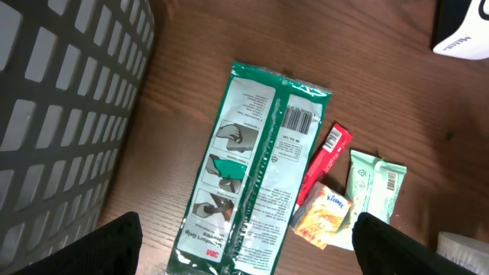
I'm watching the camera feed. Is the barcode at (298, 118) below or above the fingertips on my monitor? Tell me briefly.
The barcode at (298, 118) appears above the fingertips in the image.
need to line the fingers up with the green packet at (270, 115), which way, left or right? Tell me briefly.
Right, that's it.
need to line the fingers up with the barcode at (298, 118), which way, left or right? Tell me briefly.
Right, that's it.
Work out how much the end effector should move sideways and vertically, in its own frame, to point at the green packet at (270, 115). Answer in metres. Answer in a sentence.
Move the gripper 0.032 m to the right and 0.046 m down.
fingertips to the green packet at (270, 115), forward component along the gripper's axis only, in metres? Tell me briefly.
About 0.235 m along the axis.
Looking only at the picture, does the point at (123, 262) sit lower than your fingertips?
Yes.
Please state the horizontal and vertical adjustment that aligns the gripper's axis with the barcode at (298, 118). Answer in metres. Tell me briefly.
Go 0.069 m to the right and 0.049 m down.
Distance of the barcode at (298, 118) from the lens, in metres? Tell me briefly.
That's 0.328 m.
